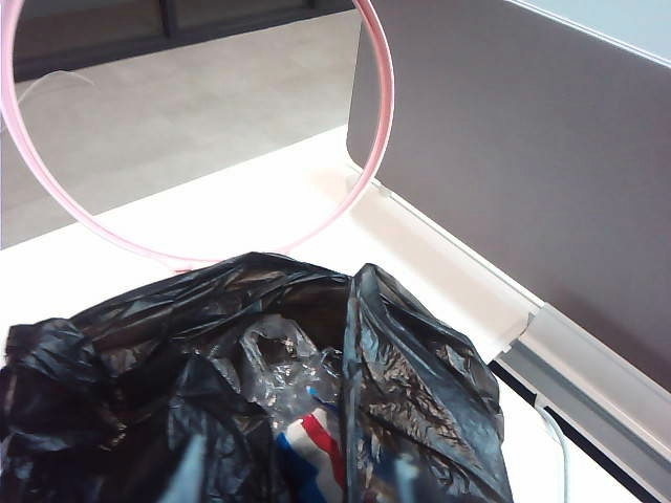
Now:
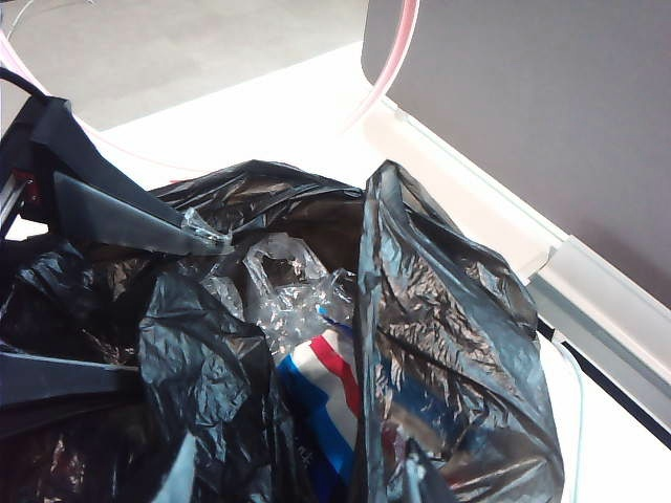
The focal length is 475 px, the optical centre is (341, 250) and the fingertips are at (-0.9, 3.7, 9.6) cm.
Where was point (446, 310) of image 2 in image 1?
[416, 391]
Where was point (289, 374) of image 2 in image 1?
[283, 450]
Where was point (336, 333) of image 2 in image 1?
[324, 412]
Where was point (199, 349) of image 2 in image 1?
[214, 426]
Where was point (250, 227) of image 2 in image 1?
[247, 312]
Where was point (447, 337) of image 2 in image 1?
[418, 415]
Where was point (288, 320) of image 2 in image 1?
[281, 396]
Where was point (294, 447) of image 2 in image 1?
out of view
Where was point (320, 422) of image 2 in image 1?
[310, 494]
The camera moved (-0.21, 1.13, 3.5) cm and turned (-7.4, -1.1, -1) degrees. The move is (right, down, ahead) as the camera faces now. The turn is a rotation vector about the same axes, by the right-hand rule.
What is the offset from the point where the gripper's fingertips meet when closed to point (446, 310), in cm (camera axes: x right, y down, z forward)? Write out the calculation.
Same point in image 1: (416, 391)
Lens distortion: small
Corrected for the turn = (416, 391) rotated by (7.4, 1.1, 1) degrees = (421, 328)
Parallax in x = 421 - 446 = -25 px
Pixels from centre = 421 - 341 = 80 px
Depth = (focal length · move right - pixels from centre · move ahead) / parallax = (475 · (-0.21) - 80 · 3.5) / (-25) = (-99.75 - 280) / (-25) = -379.75 / (-25) = 15.2 cm
Right of the camera = (x - centre x) · depth / focal length = (446 - 341) · 15.2 / 475 = 3.4 cm
Down from the camera = (y - centre y) · depth / focal length = (310 - 250) · 15.2 / 475 = 1.9 cm
Offset = (right, down, depth) - fingertips = (3.4, 1.9, 15.2) - (-0.9, 3.7, 9.6) = (4.3, -1.8, 5.6) cm
Between the fingers? no
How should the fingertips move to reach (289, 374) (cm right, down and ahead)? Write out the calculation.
Same point in image 1: (283, 450)
Lens distortion: small
Corrected for the turn = (283, 450) rotated by (7.4, 1.1, 1) degrees = (292, 380)
Parallax in y = 380 - 374 = 6 px, too small to triangulate
Depth ≈ 19.1 cm
Right of the camera = (x - centre x) · depth / focal length = (289 - 341) · 19.1 / 475 = -2.1 cm
Down from the camera = (y - centre y) · depth / focal length = (374 - 250) · 19.1 / 475 = 5.0 cm
Offset = (right, down, depth) - fingertips = (-2.1, 5.0, 19.1) - (-0.9, 3.7, 9.6) = (-1.2, 1.3, 9.5) cm
Between the fingers? no
